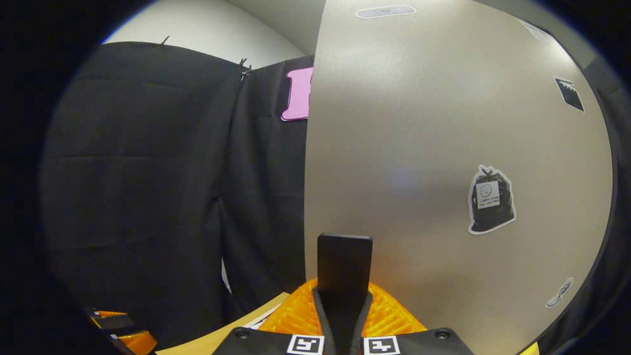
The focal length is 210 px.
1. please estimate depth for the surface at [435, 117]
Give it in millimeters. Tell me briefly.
104 mm.
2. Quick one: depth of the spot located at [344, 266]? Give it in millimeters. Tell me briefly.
About 98 mm from the camera.
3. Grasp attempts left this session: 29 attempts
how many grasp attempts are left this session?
There are 29 attempts left this session.
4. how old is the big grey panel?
Can't tell from the photo.
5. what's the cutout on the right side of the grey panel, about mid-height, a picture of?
a tied black trash bag
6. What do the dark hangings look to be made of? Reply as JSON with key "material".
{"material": "fabric"}
